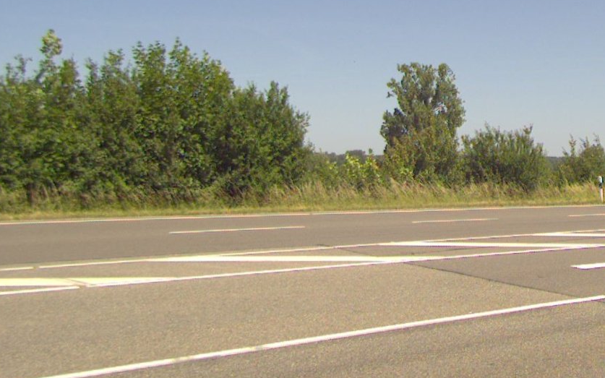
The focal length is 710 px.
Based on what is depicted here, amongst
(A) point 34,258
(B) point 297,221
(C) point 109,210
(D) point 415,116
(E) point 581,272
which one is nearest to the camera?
(E) point 581,272

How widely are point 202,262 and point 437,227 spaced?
247 inches

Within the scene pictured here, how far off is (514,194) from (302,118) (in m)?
9.45

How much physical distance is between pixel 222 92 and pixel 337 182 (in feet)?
15.3

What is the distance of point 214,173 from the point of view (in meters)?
22.9

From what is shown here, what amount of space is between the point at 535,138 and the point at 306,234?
1871 cm

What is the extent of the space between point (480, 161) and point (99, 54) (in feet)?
52.1

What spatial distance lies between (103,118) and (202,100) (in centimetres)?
403

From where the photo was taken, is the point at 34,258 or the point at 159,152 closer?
the point at 34,258

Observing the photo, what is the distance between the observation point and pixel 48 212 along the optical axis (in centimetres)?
1837

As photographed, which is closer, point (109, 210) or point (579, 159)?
point (109, 210)

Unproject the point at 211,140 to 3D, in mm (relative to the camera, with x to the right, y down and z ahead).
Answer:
(-2715, -1460, 23124)

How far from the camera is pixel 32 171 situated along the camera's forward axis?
2069 cm

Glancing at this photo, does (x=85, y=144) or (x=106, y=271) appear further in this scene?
(x=85, y=144)

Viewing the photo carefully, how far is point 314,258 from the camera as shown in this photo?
34.5 ft

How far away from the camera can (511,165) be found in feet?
95.4

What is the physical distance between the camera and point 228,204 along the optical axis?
2104cm

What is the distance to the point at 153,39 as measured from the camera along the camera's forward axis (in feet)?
74.7

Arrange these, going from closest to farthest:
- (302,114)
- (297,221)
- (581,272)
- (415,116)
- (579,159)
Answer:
(581,272), (297,221), (302,114), (415,116), (579,159)

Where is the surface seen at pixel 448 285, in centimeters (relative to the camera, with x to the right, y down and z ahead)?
(177, 113, 850)

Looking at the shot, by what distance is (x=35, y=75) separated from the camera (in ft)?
73.1

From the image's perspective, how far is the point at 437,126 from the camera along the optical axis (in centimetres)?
2997

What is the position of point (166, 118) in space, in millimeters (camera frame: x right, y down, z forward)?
(-3725, -1934, 21324)
